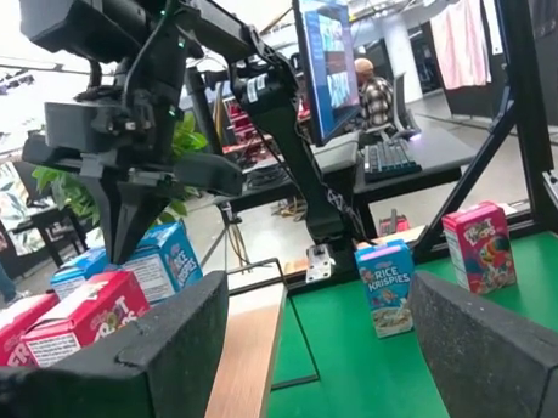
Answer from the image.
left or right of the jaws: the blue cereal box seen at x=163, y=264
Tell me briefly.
Left, judging by the image.
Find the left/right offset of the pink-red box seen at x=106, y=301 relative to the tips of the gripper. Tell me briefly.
Best guess: 12.8 centimeters left.
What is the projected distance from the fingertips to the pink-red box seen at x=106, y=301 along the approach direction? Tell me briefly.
Approximately 12.7 centimeters.
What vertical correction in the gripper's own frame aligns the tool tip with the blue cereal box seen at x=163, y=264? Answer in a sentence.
Move the gripper 10.0 centimeters down.
